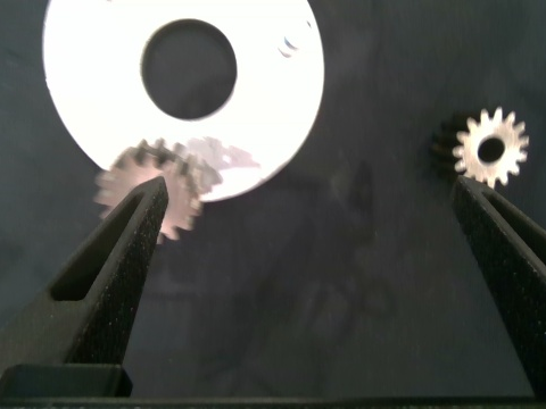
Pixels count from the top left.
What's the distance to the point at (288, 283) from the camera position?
Around 9.0 inches.
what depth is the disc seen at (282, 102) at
Around 7.7 inches.
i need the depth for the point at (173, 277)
Around 8.8 inches.
